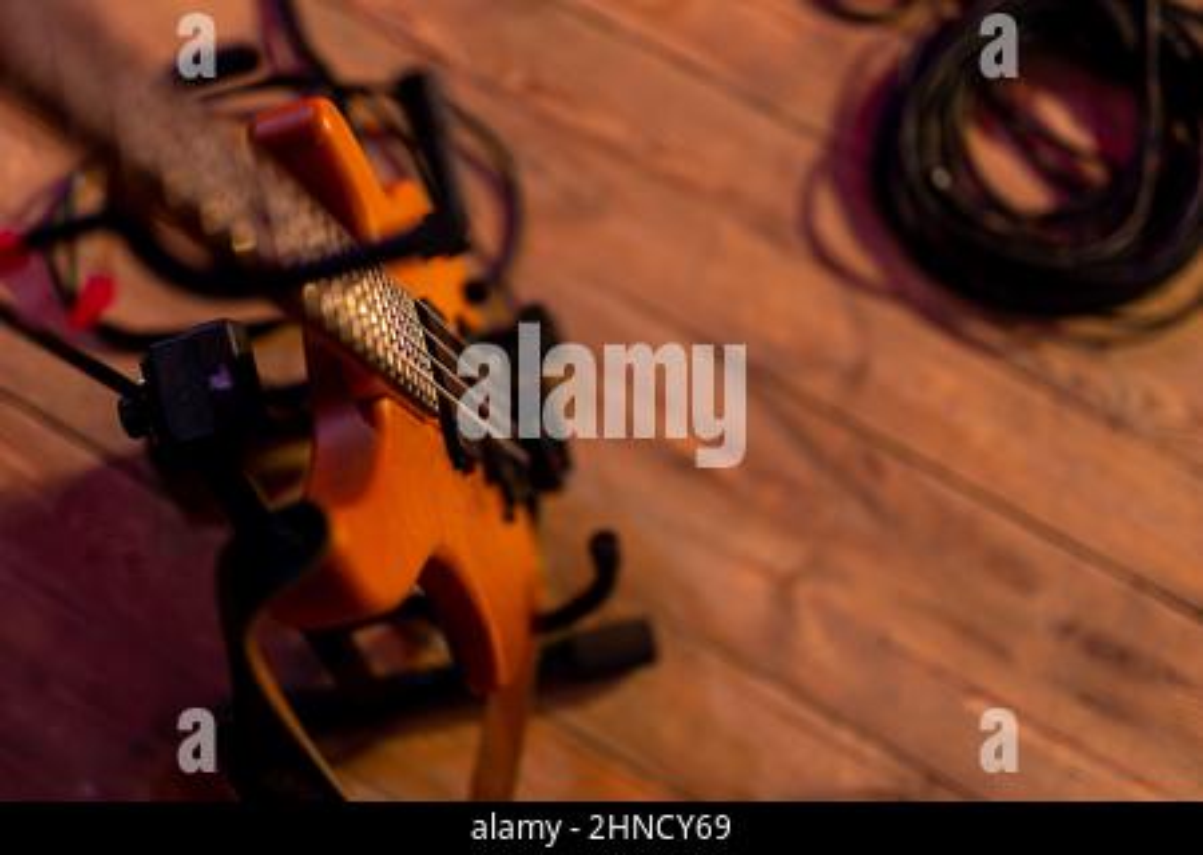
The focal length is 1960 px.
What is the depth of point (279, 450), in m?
1.434
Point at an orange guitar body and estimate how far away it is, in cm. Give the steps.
Pixel: (402, 447)
Endpoints: (311, 100), (482, 693)
Size in the image = √((482 - 311)² + (693 - 100)²) = 617 px
True size ≈ 36.0 cm
Distance from the camera = focal length · true size / size in the image = 1960 · 36.0 / 617 = 114.4 cm
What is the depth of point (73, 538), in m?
1.480
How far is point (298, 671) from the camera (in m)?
1.471
